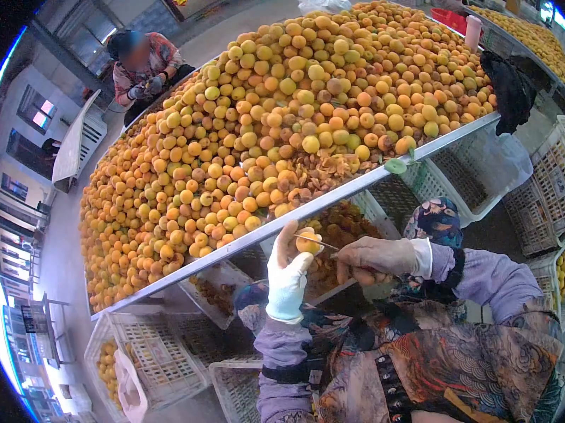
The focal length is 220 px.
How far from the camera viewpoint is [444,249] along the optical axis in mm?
261

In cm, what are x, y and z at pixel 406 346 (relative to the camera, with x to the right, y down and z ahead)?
(18.8, 21.0, 24.7)

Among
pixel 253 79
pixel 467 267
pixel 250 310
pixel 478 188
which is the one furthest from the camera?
pixel 478 188

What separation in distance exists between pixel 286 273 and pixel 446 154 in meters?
0.971

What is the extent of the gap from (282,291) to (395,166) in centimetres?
34.5

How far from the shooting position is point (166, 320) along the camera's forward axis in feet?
2.294

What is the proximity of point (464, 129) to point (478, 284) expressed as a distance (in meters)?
0.405

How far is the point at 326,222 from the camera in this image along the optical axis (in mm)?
793

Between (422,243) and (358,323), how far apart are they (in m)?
0.217

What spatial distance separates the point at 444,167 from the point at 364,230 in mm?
557

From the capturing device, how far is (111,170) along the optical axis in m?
0.658

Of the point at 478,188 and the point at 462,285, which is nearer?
the point at 462,285

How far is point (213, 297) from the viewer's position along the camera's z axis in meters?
0.935

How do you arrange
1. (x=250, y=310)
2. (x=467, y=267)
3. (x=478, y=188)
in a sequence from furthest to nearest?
(x=478, y=188), (x=250, y=310), (x=467, y=267)

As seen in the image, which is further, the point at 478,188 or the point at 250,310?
the point at 478,188

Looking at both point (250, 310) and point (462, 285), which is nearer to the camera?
point (462, 285)

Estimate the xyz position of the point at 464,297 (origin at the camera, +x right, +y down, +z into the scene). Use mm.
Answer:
(292, 139, 237)

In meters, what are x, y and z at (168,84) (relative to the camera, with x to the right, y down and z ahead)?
(-0.654, -0.719, 0.945)

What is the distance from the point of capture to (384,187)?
2.847ft

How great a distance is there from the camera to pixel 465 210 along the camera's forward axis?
1.627 ft

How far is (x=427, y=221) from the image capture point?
0.363 meters

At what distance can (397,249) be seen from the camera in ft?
0.924

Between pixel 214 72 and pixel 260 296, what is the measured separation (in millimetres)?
639
